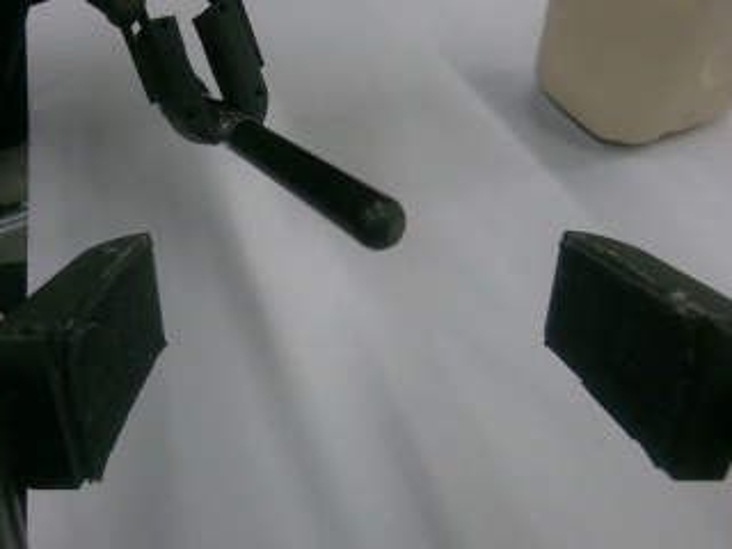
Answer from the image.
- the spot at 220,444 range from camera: 18.1cm
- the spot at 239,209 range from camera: 25.4cm
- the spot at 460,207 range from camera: 24.5cm
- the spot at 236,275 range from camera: 22.9cm
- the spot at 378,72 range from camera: 31.7cm
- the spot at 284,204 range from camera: 25.3cm
